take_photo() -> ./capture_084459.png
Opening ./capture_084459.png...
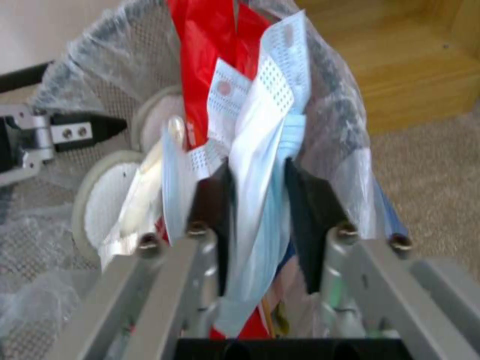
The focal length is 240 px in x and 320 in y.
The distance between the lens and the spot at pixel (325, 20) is 65 centimeters.
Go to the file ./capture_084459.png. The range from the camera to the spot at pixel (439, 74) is 49 centimeters.
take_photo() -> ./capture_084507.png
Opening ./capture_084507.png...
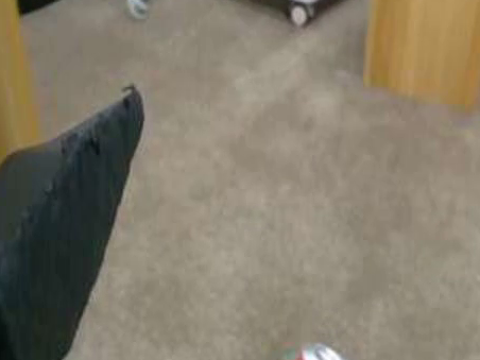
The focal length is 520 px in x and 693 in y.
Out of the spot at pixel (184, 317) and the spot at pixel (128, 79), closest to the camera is the spot at pixel (184, 317).
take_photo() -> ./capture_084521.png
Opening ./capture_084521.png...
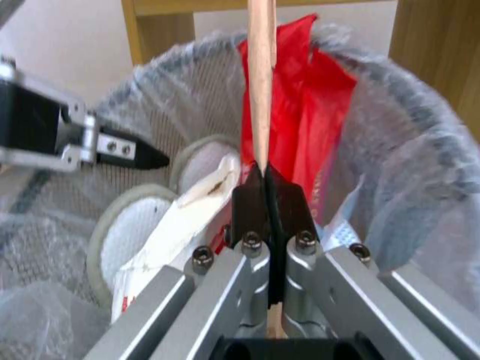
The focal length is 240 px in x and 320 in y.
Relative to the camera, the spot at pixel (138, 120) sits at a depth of 17 centimeters.
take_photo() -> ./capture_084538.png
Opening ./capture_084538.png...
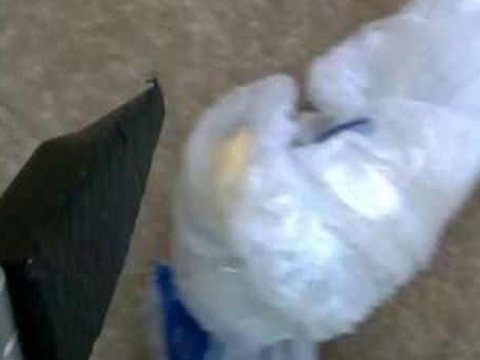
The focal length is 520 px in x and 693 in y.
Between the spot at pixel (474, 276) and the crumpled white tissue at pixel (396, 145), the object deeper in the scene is the spot at pixel (474, 276).
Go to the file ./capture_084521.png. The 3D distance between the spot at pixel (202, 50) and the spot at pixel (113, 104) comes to 7 centimeters.
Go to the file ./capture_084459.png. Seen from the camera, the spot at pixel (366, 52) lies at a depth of 56 centimeters.
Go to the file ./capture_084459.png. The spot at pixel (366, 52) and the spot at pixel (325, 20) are 15 centimeters apart.
